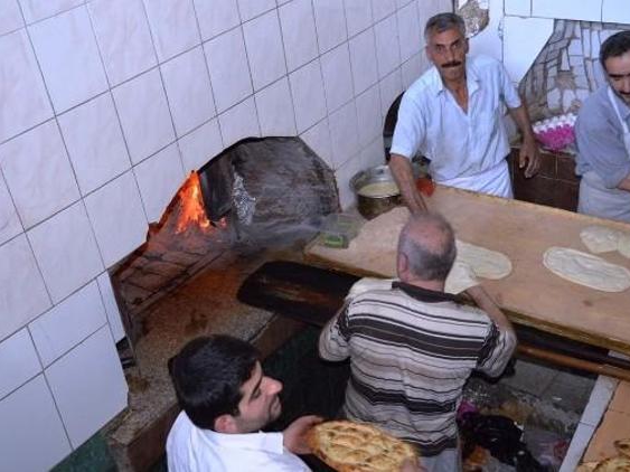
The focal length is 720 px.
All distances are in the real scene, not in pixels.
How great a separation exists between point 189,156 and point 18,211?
917 millimetres

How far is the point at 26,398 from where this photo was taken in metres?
2.99

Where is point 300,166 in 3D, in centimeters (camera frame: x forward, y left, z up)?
(446, 9, 43)

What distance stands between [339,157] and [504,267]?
51.6 inches

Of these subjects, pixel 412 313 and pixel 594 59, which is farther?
pixel 594 59

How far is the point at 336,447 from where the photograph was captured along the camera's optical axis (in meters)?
2.81

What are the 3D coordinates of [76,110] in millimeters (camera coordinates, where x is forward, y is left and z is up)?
(2910, 953, 503)

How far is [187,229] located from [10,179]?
1.79 m

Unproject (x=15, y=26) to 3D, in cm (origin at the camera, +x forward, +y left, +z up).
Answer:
(264, 108, 76)

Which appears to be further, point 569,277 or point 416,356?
point 569,277

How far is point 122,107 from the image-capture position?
310cm

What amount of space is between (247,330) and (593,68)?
321 cm

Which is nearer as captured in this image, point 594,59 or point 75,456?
point 75,456

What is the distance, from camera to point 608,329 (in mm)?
3305

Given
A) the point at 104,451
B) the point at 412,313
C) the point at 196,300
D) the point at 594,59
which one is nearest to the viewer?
the point at 412,313

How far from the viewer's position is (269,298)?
3896 mm

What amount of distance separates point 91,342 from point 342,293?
130 centimetres

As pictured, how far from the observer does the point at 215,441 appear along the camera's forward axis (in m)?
2.33

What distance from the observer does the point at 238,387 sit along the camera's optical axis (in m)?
2.30

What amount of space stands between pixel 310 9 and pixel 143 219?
1.54m

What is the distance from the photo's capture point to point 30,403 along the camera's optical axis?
3014 millimetres

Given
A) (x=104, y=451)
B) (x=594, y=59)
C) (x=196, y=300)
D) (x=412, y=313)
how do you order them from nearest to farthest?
(x=412, y=313) → (x=104, y=451) → (x=196, y=300) → (x=594, y=59)

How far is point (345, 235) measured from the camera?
13.7 ft
